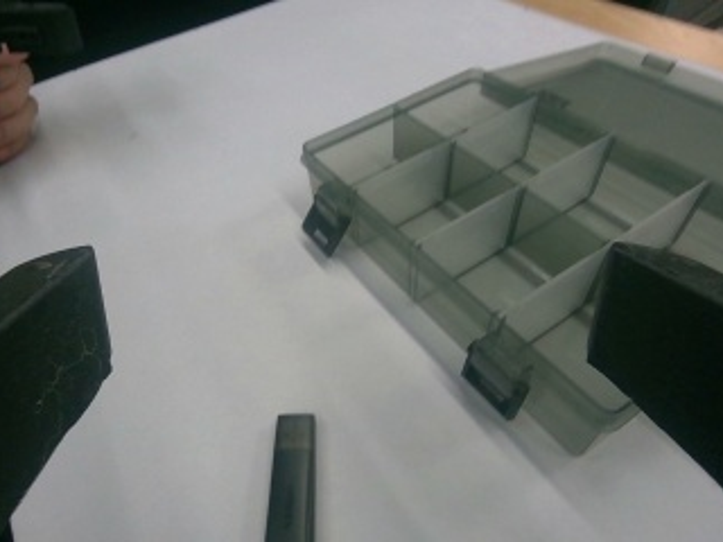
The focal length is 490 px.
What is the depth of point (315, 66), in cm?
42.0
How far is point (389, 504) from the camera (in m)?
0.182
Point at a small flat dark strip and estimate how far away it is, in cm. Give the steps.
Position in the image: (290, 475)
Edge pixels: (272, 477), (315, 477)
Size in the image = 315 − 272 = 43 px
True size ≈ 1.6 cm
Depth = focal length × true size ÷ size in the image = 490 × 1.6 ÷ 43 = 18.2 cm
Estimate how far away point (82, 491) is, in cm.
19.8
